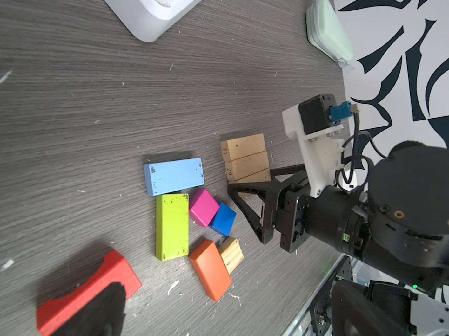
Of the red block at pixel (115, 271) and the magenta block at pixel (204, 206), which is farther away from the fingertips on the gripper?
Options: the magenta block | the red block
the magenta block
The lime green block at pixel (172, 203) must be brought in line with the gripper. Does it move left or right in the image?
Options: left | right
right
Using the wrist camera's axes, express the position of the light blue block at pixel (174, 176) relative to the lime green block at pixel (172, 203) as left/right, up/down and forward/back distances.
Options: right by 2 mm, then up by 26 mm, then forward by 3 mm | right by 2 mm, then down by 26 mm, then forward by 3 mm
right by 2 mm, then up by 26 mm, then forward by 3 mm
